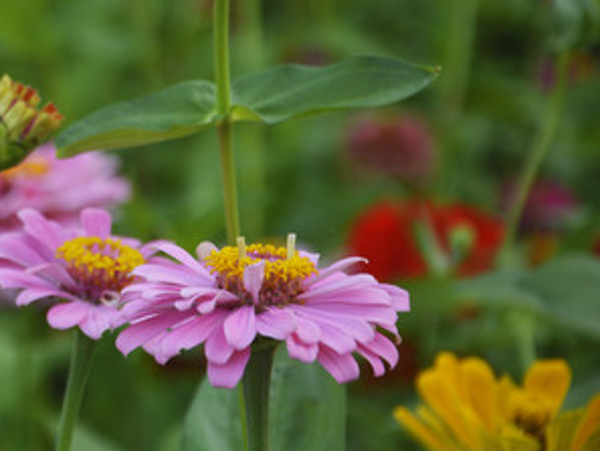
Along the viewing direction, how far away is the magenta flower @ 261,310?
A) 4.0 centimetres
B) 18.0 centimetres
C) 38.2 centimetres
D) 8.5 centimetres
C
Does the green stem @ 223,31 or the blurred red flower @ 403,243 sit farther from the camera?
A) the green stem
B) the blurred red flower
B
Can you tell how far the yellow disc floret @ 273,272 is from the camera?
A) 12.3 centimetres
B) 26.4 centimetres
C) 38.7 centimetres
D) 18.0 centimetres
C
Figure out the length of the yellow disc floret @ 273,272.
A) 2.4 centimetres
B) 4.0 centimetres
A
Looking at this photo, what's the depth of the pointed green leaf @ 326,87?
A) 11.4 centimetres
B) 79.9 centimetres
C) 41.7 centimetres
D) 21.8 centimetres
C
